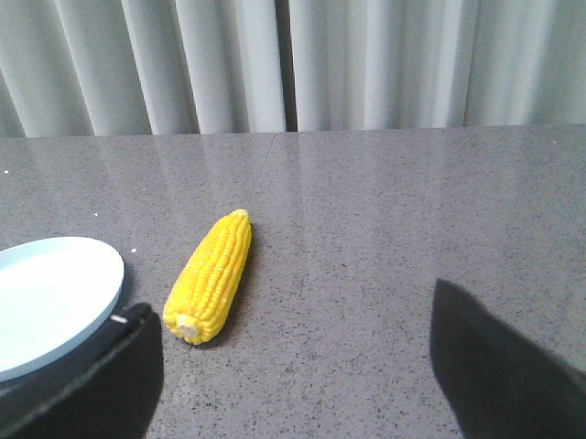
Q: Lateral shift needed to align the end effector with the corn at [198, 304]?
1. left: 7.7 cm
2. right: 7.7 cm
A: 1.
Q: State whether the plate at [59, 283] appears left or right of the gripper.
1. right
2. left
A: 2.
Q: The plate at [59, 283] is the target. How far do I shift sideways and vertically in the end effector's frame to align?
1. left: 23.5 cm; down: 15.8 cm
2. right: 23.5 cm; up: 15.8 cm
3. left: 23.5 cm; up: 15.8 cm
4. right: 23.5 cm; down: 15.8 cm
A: 1.
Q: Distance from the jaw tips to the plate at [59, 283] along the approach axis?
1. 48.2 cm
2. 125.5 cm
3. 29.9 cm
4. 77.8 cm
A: 3.
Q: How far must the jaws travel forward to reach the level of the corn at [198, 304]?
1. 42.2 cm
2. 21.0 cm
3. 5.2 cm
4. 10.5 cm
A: 2.
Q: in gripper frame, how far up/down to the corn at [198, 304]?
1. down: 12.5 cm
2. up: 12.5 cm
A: 1.
